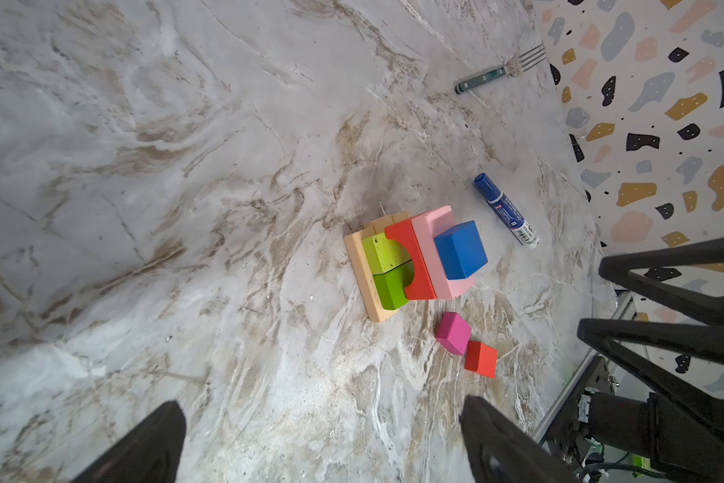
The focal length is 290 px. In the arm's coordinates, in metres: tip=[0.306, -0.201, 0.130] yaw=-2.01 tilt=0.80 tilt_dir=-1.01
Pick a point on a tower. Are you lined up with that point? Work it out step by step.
Tower: pixel (421, 261)
Spot straight below the gripper: (237, 363)
Error right in the picture ≈ 0.115 m
Error up in the picture ≈ 0.067 m
Picture right, in the arm's axes = (cos(yaw), sin(yaw)) = (cos(-2.01), sin(-2.01)) = (-0.425, -0.905)
Picture up, in the arm's axes = (-sin(yaw), cos(yaw)) = (0.905, -0.425)
Move = error right * picture right + error up * picture up = 0.115 * (-0.425, -0.905) + 0.067 * (0.905, -0.425) = (0.012, -0.133) m
New position = tip + move = (0.306, -0.201) + (0.012, -0.133) = (0.318, -0.334) m
Distance to move = sqrt(0.012^2 + (-0.133)^2) = 0.134 m
Lined up (within 0.02 m)? 0.134 >= 0.02, so no
